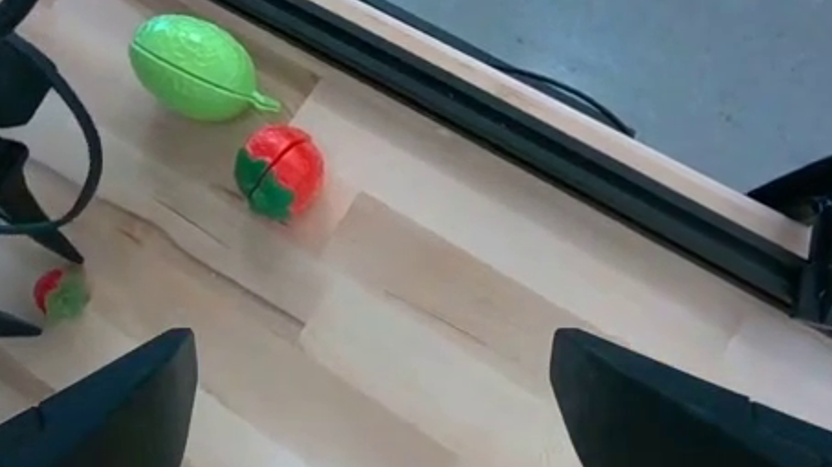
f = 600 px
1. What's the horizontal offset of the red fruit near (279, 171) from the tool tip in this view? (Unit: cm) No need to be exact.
left by 4 cm
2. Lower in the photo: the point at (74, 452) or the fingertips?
the point at (74, 452)
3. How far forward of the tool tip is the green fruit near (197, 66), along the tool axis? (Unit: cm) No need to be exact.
21 cm
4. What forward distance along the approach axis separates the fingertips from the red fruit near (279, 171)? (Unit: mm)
181 mm
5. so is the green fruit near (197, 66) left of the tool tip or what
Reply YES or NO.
YES
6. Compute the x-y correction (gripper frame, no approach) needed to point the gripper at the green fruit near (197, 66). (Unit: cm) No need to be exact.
left by 8 cm; up by 4 cm
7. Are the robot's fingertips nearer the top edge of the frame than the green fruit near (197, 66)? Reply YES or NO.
NO
